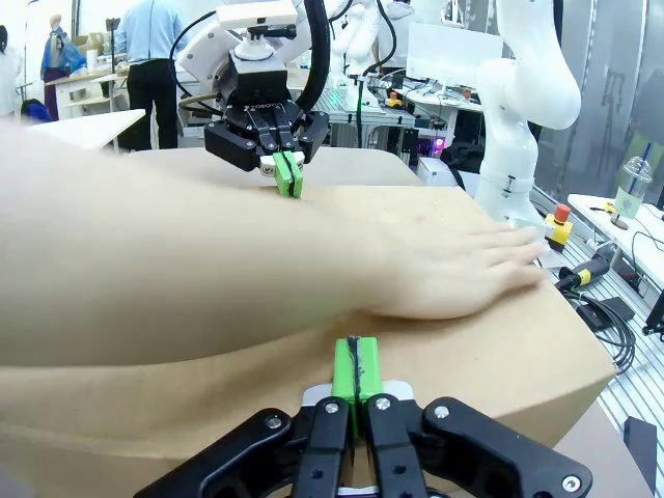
Seen from the camera, the spot at pixel (266, 379) lies at a depth of 17.1 centimetres.
The range from the camera to the spot at pixel (391, 429) is 9.8 centimetres.
The spot at pixel (165, 430) appears at a camera distance of 14.2 centimetres.
Of the spot at pixel (561, 419) and the spot at pixel (582, 267), the one in front from the camera's view is the spot at pixel (561, 419).
The vector from the spot at pixel (165, 430) to the spot at pixel (561, 419) has a length of 21.5 centimetres.
As far as I can tell, the spot at pixel (212, 412) is 15.2 centimetres from the camera.
Seen from the camera, the spot at pixel (78, 468) lies at a depth of 13.2 centimetres.
